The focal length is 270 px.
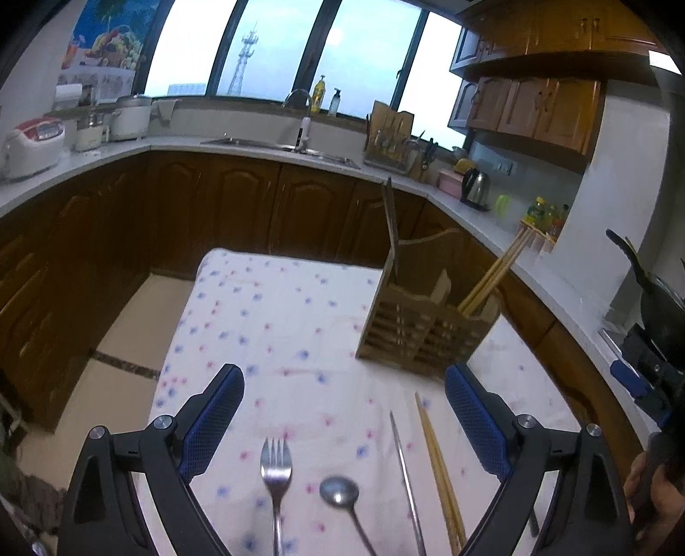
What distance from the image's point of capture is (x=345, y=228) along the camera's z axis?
4.307 feet

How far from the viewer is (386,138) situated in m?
1.436

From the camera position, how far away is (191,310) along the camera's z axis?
32.9cm

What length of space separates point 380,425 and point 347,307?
0.680ft

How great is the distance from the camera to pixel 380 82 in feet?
4.975

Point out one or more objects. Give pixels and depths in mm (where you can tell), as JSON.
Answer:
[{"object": "kettle", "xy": [476, 189], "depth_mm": 1339}, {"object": "flowered tablecloth", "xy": [287, 324], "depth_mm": 361}, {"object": "wooden slatted utensil holder", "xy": [422, 324], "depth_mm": 299}, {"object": "white counter", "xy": [492, 233]}, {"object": "dish rack", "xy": [390, 140], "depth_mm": 1446}, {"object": "spoon", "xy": [340, 494], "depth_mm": 181}]

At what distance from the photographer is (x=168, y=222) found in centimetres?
117.2

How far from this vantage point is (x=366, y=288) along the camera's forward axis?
19.54 inches

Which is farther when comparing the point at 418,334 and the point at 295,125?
the point at 295,125

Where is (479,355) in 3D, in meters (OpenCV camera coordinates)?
(0.236, 0.130, 0.405)

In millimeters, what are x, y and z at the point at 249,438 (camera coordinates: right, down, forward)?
(-88, 150, 209)

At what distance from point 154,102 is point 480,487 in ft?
7.405

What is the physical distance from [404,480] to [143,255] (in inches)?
62.12

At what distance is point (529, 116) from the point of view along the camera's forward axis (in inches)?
33.18

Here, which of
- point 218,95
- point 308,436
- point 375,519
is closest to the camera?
point 375,519

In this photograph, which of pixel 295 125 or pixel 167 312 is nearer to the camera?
pixel 167 312

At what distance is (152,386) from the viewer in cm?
79.2

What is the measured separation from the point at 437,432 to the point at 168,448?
0.296 meters
